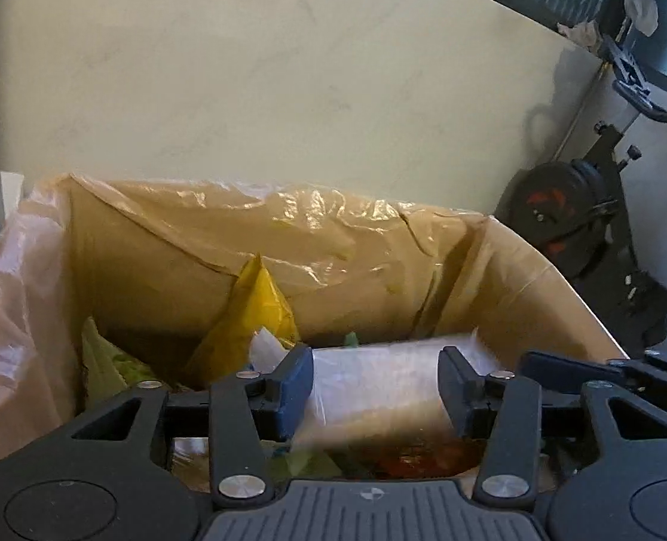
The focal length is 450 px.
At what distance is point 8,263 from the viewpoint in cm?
15.8

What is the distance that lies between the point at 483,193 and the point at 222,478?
186.2 cm

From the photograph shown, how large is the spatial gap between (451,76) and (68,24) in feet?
4.05

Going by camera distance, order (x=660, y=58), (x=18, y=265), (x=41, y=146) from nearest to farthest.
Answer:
(x=18, y=265) → (x=41, y=146) → (x=660, y=58)

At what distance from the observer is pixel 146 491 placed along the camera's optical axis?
0.194ft

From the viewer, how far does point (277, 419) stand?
99 millimetres

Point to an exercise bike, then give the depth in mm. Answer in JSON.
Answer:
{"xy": [609, 208], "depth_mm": 1315}

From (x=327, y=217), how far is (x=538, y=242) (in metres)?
1.51

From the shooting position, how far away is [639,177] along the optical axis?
1.42m

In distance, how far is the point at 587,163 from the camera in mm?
1406

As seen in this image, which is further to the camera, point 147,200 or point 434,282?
point 434,282

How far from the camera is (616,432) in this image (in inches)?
2.65

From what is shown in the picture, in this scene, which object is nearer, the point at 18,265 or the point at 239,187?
the point at 18,265

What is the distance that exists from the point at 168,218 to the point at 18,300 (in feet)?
0.40

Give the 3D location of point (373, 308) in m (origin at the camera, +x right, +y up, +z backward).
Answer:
(0.030, -0.029, -0.341)

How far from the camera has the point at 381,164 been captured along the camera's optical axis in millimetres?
1552

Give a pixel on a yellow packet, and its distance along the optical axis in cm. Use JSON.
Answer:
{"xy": [256, 312], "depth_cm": 26.5}

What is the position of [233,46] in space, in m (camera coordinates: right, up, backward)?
(-0.297, 0.631, -1.137)

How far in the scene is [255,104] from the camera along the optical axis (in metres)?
1.27

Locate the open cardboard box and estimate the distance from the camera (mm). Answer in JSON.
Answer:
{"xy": [537, 282], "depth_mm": 264}
